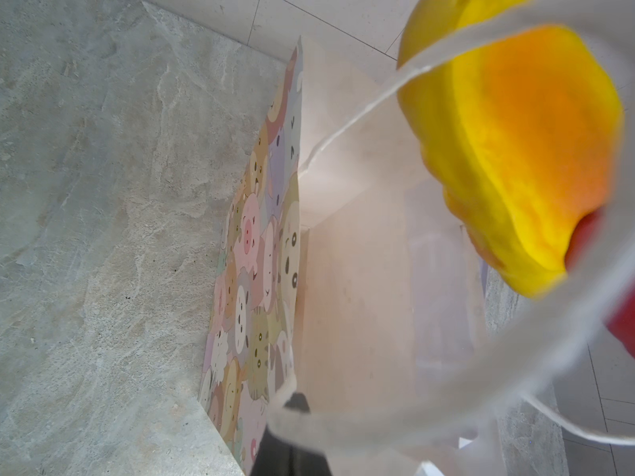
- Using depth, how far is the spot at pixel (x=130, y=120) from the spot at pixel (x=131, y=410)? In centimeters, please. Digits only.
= 32.8
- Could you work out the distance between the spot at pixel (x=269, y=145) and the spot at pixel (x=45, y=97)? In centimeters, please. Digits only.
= 32.9
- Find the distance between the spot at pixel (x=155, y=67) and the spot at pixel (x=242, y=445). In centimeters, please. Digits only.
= 44.7
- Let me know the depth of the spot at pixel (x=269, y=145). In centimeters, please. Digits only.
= 17.0
